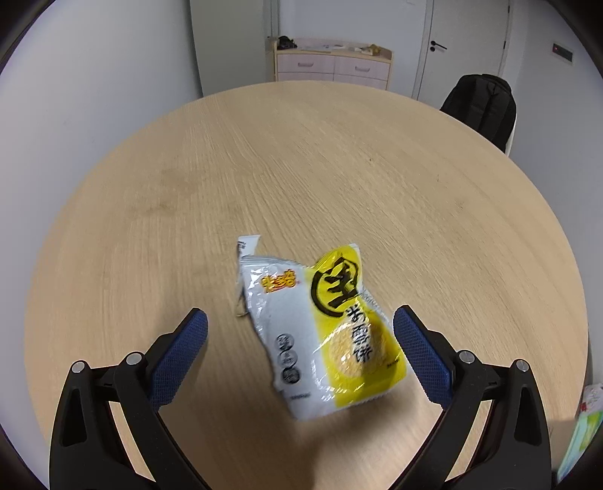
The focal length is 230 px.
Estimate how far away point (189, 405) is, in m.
0.105
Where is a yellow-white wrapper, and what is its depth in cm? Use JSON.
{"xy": [324, 328], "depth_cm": 12.0}
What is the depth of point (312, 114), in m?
0.322
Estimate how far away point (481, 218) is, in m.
0.193
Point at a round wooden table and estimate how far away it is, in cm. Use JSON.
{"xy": [302, 170], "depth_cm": 22.9}
